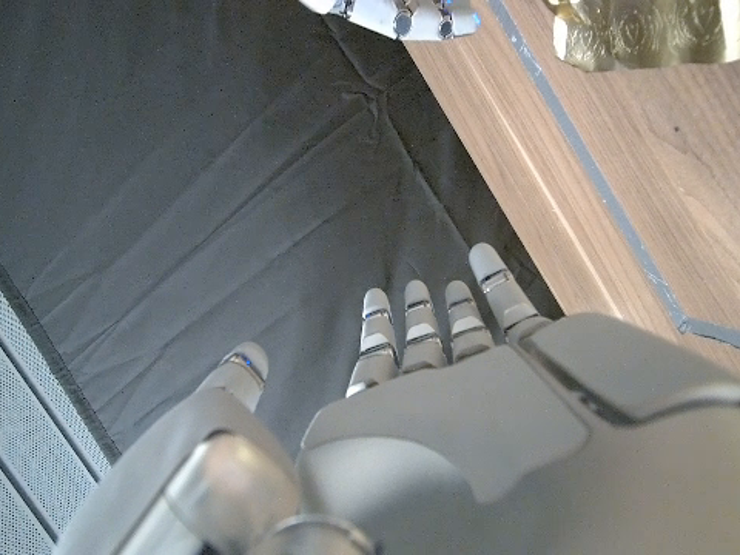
Input: Between pixel (461, 142) and pixel (734, 282), what's closest to the camera? Format: JSON
Output: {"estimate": "pixel (734, 282)"}
Input: What is the distance between the camera and pixel (279, 413)? [inches] Format: JSON
Output: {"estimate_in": 23.8}
Input: Could you work out the distance between pixel (174, 87) and pixel (734, 282)? [inches] Format: JSON
Output: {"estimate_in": 28.9}
Input: Looking at this photo, what's the depth of pixel (174, 87)? [inches] Format: JSON
Output: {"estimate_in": 22.9}
Input: From where this photo was taken, how far away is pixel (63, 145)? [inches] Format: JSON
Output: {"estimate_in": 24.2}
Input: camera to pixel (400, 293) distance pls
[inches] Format: JSON
Output: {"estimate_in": 23.5}
Input: Work out how far pixel (202, 218) is from the camera's viewpoint. [inches] Format: JSON
Output: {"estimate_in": 23.3}
